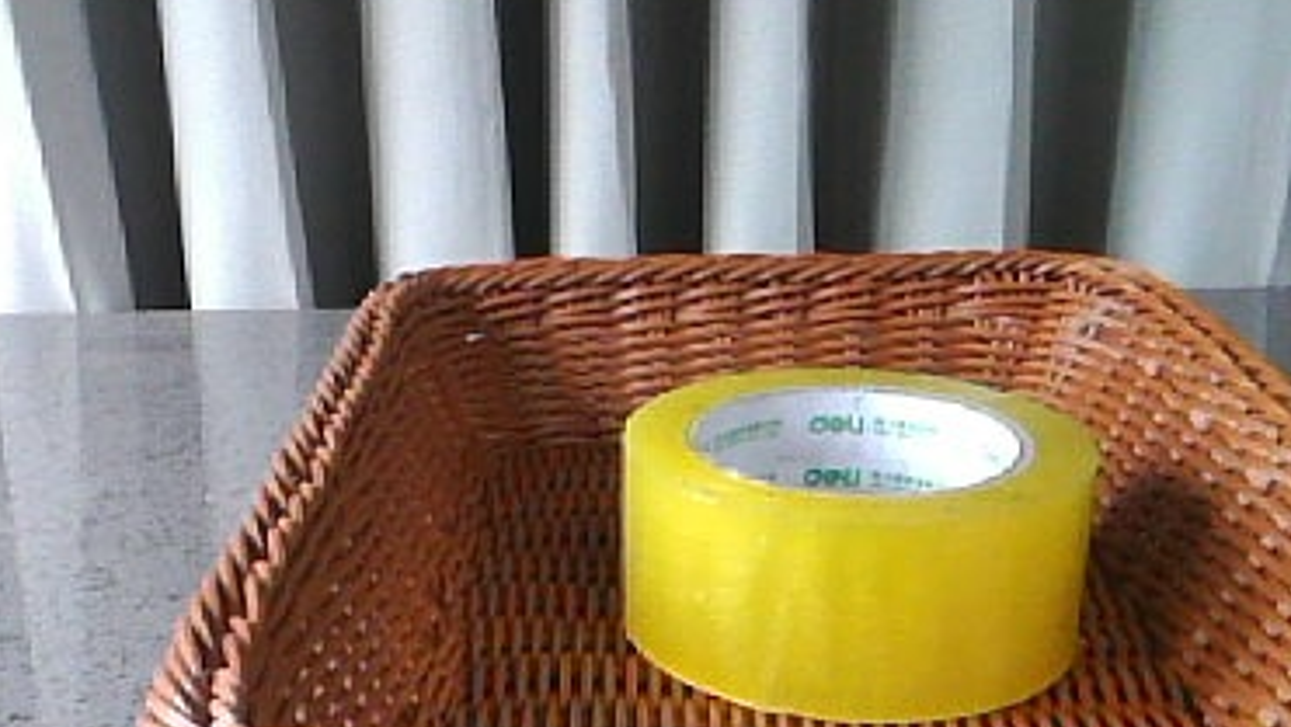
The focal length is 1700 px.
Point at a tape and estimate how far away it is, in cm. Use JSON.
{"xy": [854, 540], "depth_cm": 35.9}
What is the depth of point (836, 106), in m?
0.767
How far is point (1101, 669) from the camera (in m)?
0.409
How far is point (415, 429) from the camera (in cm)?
47.9
